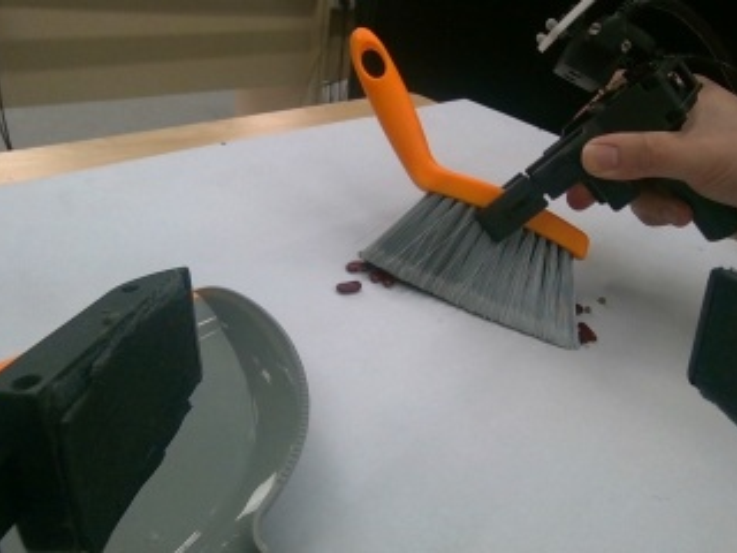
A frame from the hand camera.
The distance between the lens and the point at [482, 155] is 546 millimeters.
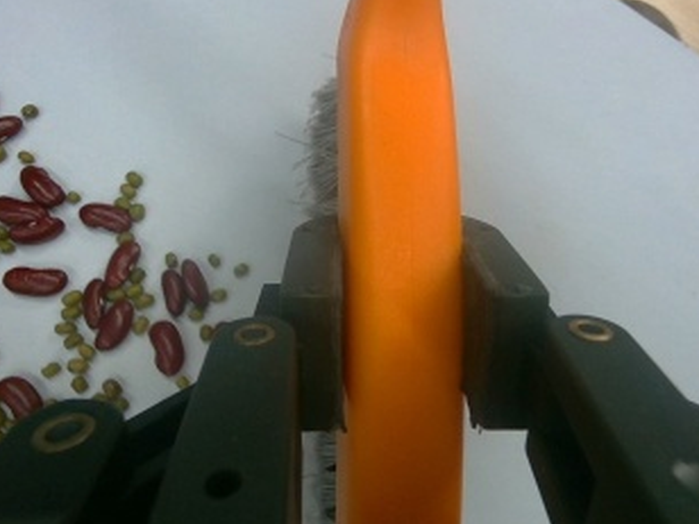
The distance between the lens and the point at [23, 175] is 156 millimeters.
